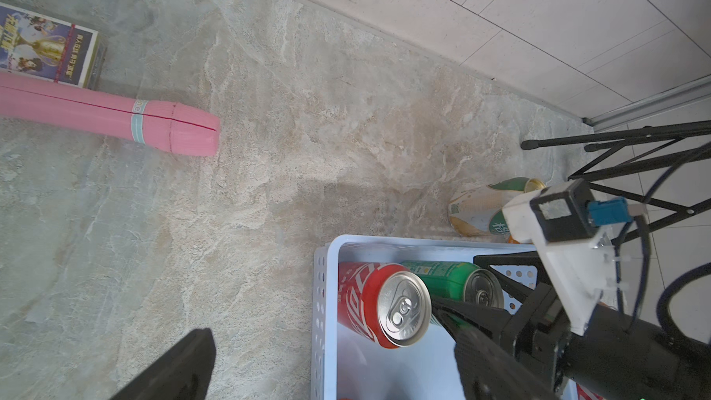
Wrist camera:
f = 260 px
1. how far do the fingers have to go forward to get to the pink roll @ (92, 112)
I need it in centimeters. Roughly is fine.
Approx. 16cm.
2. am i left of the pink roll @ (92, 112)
No.
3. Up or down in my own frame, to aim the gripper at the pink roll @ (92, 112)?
Up.
